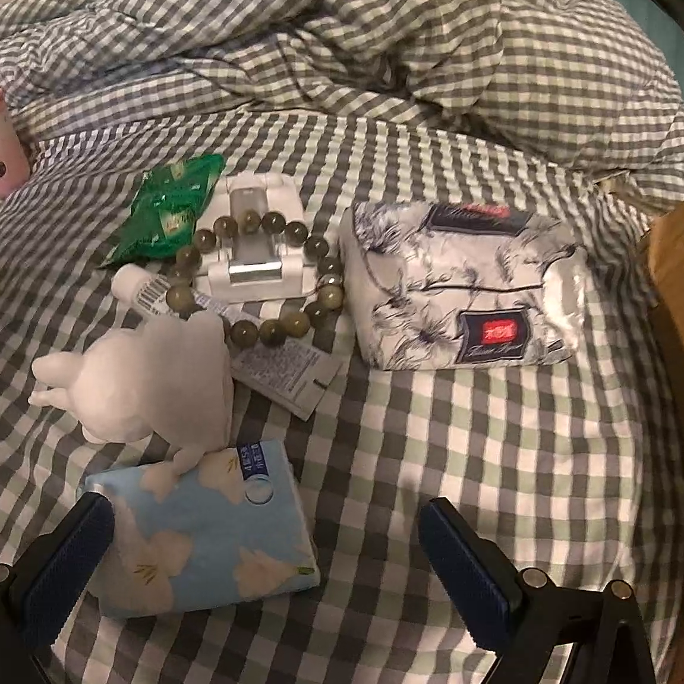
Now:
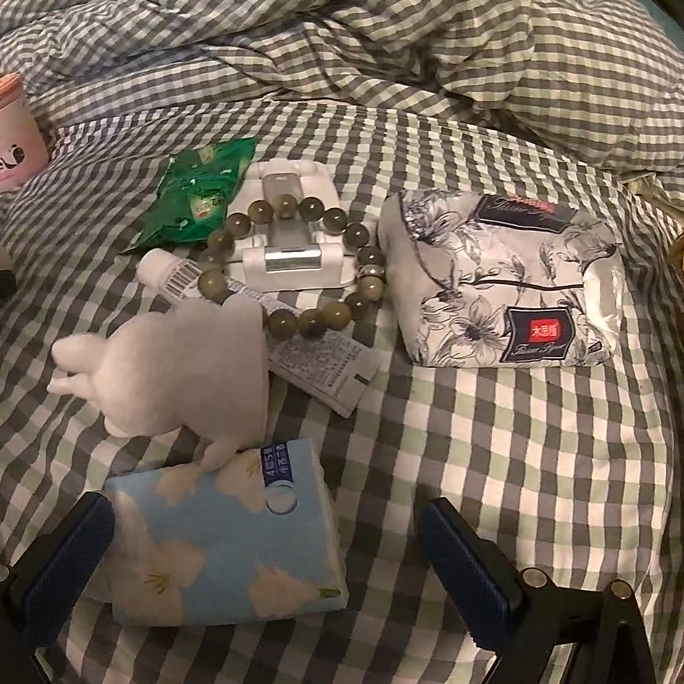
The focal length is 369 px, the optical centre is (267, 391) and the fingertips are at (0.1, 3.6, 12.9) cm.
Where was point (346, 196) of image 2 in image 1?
[311, 207]
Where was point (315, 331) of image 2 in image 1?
[275, 339]
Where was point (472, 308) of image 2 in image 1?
[423, 313]
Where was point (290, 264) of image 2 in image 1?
[253, 276]
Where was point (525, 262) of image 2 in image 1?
[478, 266]
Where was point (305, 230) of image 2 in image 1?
[268, 243]
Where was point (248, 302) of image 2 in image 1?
[212, 315]
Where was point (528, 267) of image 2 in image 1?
[482, 271]
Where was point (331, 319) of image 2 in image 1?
[290, 328]
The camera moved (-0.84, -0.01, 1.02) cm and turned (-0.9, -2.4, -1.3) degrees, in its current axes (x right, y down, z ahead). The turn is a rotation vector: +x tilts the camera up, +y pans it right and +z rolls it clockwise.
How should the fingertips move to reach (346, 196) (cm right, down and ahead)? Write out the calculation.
Match in image 1: (311, 207)
Lens distortion: too large to triangulate
Depth by eye ≈ 19.9 cm
Right of the camera ≈ 4.8 cm
Down from the camera ≈ -11.9 cm
From the fingertips = (right, down, depth) − fingertips = (4.8, -11.9, 19.9) − (0.1, 3.6, 12.9) = (4.7, -15.5, 7.0) cm
Between the fingers? no
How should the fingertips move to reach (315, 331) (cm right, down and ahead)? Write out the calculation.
Match in image 1: (275, 339)
Lens distortion: small
With the camera's turn undone = (275, 339) rotated by (0.9, 2.4, 1.3) degrees = (292, 333)
Shift in x = 292 − 315 = -23 px
Pixels from centre = 292 − 267 = 25 px
Depth = (focal length × move right − pixels from centre × move ahead) / shift = (369 × (-0.84) − 25 × 1.02) / (-23) = (-309.96 − 25.5) / (-23) = -335.46 / (-23) = 14.6 cm
Right of the camera = (x − centre x) × depth / focal length = (315 − 267) × 14.6 / 369 = 1.9 cm
Down from the camera = (y − centre y) × depth / focal length = (331 − 391) × 14.6 / 369 = -2.4 cm
From the fingertips = (right, down, depth) − fingertips = (1.9, -2.4, 14.6) − (0.1, 3.6, 12.9) = (1.8, -6.0, 1.7) cm
Between the fingers? no
